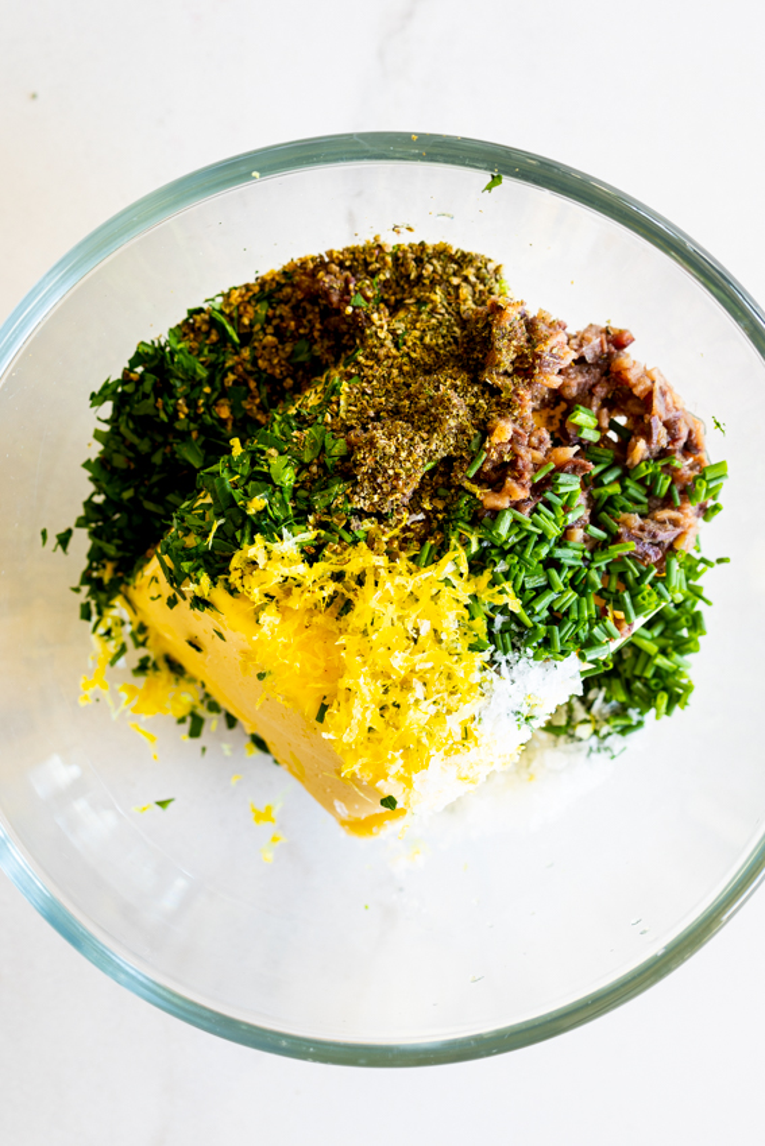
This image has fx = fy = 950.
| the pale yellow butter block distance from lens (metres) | 0.19 |
